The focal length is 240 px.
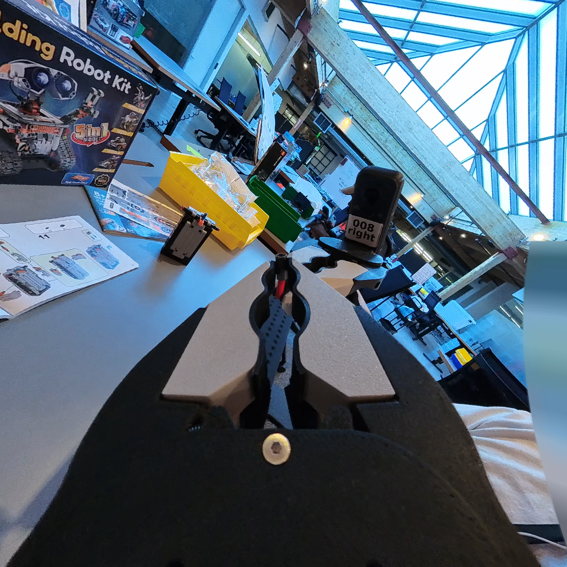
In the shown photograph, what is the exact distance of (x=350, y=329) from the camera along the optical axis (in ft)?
0.278

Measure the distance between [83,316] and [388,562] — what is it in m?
0.376

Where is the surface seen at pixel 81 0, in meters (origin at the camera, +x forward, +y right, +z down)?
(0.392, -0.333, -0.467)

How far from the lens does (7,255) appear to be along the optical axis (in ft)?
0.924

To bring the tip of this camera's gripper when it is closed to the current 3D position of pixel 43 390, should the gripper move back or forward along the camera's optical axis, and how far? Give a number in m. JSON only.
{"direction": "forward", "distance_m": 0.078}

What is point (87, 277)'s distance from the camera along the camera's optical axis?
33.6cm

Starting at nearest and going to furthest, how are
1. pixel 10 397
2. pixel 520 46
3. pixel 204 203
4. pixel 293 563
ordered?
pixel 293 563
pixel 10 397
pixel 204 203
pixel 520 46

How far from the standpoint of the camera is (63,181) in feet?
1.354

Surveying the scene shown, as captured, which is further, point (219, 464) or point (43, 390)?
point (43, 390)

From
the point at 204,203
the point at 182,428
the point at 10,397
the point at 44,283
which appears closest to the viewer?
the point at 182,428

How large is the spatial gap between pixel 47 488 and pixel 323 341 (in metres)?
0.277

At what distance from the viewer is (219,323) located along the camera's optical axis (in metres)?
0.088

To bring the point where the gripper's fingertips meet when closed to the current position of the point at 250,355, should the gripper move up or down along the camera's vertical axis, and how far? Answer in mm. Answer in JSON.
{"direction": "down", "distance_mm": 37}

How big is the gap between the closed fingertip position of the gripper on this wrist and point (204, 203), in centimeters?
57.4

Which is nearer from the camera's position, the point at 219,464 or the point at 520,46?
the point at 219,464

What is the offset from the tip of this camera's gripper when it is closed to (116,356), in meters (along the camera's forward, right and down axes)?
(0.142, -0.207, 0.105)

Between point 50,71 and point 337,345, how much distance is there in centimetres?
46.0

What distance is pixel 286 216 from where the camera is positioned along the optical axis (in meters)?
0.963

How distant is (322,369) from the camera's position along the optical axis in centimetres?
7.1

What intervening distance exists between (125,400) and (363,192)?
0.255 m

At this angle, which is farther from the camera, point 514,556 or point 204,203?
point 204,203

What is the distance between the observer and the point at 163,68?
192.5 centimetres

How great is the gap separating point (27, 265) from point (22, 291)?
0.044m

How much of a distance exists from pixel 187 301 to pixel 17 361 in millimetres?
225

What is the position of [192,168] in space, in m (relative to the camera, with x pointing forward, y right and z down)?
(0.674, -0.257, -0.325)

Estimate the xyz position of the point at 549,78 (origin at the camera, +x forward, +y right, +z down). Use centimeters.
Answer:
(445.3, 497.2, -383.4)

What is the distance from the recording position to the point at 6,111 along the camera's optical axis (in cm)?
28.6
